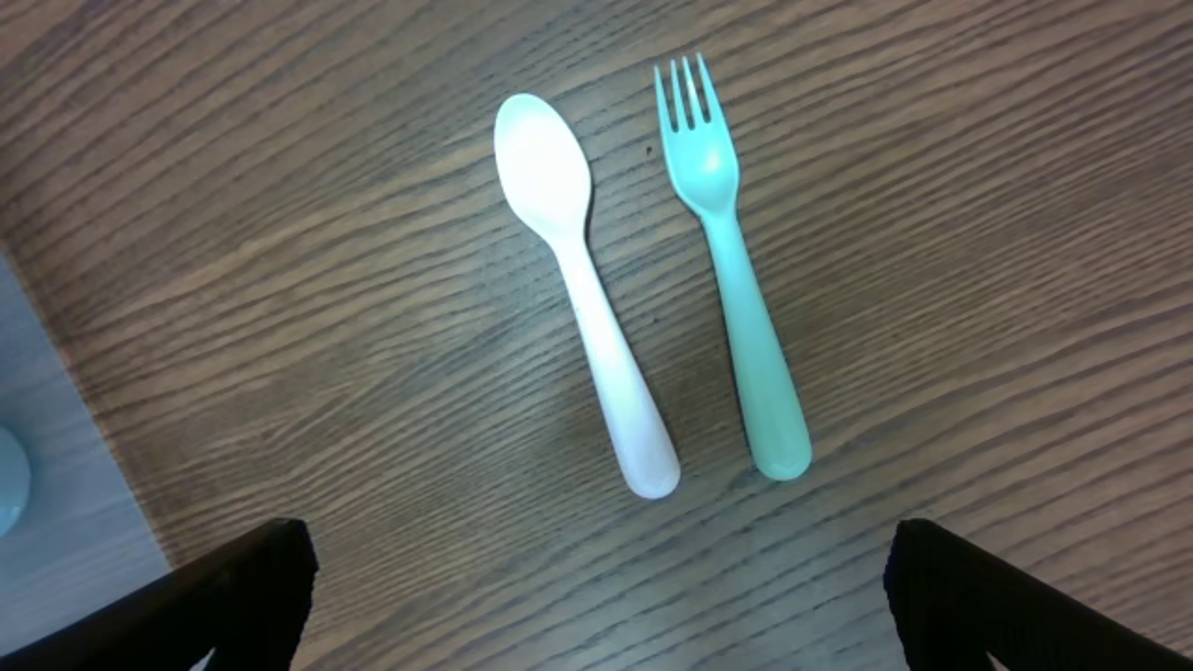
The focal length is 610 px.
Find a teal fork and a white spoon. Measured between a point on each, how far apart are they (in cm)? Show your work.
Teal fork: pixel (698, 142), depth ≈ 22.1 cm
White spoon: pixel (541, 157), depth ≈ 22.3 cm
Offset across the image ≈ 5.8 cm
Depth offset = 22.3 - 22.1 = 0.2 cm
Straight-line distance = √(offset across the image² + depth offset²) = √(5.8² + 0.2²) = 5.8 cm
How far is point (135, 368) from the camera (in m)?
0.25
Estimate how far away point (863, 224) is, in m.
0.23
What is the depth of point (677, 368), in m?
0.23
